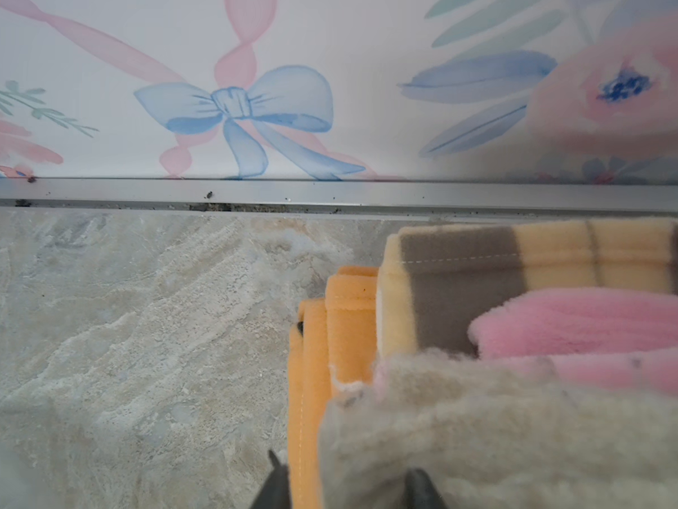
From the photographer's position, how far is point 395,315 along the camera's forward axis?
0.207 metres

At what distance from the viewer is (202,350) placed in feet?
1.033

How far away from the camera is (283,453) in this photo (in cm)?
28.3

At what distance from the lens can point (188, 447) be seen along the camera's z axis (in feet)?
0.958

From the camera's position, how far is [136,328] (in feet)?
1.075

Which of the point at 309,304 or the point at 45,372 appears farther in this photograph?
the point at 45,372

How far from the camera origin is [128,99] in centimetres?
29.0

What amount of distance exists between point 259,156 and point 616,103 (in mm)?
269

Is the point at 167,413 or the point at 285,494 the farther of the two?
the point at 167,413

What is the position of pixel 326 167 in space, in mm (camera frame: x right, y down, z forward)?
(-11, -71, 343)

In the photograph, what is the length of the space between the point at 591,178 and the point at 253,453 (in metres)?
0.345

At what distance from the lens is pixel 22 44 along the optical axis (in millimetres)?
254

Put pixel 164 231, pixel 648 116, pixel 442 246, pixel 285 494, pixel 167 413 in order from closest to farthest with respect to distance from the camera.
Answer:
pixel 285 494 → pixel 442 246 → pixel 648 116 → pixel 167 413 → pixel 164 231

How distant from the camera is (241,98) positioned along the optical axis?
276mm

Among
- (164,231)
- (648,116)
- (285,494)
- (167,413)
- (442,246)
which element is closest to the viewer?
(285,494)

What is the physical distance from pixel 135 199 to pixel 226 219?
0.302ft

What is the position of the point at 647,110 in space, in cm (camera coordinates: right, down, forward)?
(20.5, -8.8, 24.7)

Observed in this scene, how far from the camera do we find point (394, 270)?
21.5 centimetres

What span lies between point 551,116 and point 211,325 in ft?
0.981

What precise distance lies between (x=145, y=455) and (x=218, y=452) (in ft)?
0.193

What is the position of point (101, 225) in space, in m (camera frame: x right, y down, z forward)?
(-0.220, -0.024, 0.363)

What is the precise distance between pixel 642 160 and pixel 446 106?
0.169 meters

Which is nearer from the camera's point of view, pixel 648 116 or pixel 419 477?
pixel 419 477
